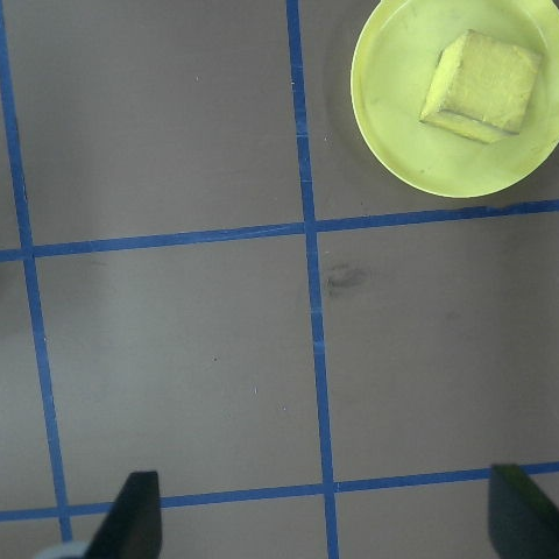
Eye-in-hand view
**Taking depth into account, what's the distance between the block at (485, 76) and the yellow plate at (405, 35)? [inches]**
3.4 in

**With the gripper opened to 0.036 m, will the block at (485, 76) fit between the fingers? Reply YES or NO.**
NO

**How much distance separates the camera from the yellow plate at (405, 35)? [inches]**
17.4 in

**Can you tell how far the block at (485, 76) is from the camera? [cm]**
38.9 cm

